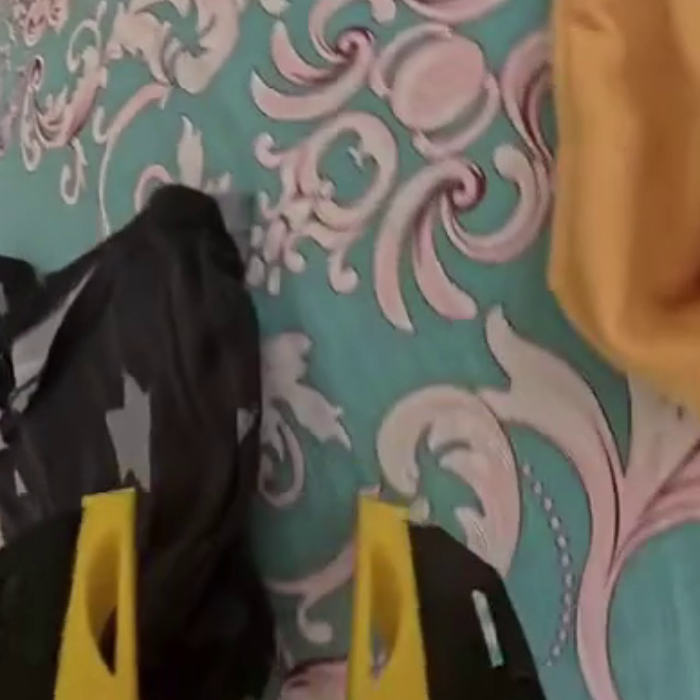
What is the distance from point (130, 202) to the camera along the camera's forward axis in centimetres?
26.9

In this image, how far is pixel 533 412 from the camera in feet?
0.499

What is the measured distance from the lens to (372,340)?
0.611 ft

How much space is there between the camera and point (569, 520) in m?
0.144

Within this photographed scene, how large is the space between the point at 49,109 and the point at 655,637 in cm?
44.0

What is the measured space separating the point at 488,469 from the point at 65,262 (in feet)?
1.013

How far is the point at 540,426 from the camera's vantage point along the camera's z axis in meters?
0.151

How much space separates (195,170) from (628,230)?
7.45 inches

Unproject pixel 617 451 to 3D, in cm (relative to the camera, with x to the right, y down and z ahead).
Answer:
(7.7, 2.4, 13.6)

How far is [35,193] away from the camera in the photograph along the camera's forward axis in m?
0.348

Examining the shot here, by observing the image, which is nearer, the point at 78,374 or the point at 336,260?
the point at 336,260

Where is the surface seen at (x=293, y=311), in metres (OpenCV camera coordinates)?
(-0.022, -0.016, 0.208)

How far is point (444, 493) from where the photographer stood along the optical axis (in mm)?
170

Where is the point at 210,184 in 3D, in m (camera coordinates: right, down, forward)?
(-0.060, -0.078, 0.228)

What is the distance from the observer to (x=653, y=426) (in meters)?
0.130

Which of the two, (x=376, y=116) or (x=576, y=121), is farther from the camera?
(x=376, y=116)

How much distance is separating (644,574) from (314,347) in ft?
0.460

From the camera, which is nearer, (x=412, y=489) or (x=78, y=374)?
(x=412, y=489)

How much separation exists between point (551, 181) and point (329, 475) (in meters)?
0.134

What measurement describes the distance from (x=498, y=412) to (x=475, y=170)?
7.5cm

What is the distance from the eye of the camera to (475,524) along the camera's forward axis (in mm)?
163

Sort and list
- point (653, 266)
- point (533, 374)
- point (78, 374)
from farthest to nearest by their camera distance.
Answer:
point (78, 374)
point (533, 374)
point (653, 266)

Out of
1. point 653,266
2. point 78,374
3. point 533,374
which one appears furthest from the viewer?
point 78,374
